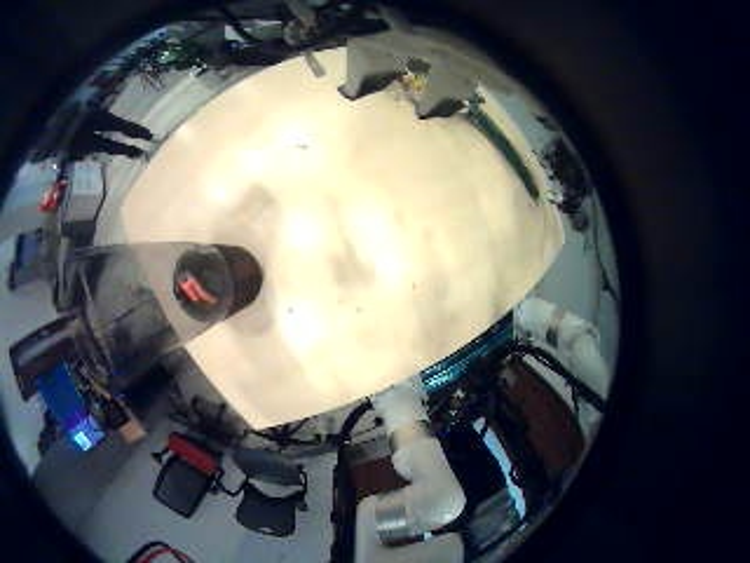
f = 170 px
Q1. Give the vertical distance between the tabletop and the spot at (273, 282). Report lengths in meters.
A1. 0.000m.

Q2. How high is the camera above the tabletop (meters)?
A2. 0.289m.

